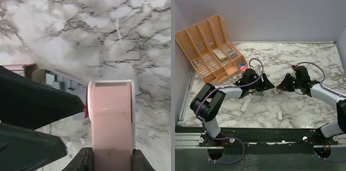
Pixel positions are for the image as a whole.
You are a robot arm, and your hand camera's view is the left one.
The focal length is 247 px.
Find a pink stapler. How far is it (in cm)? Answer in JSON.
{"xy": [110, 128], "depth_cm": 13.4}
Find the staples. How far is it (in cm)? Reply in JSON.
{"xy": [62, 82], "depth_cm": 27.8}
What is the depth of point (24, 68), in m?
0.30
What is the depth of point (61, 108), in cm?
20.3
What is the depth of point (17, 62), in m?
0.34
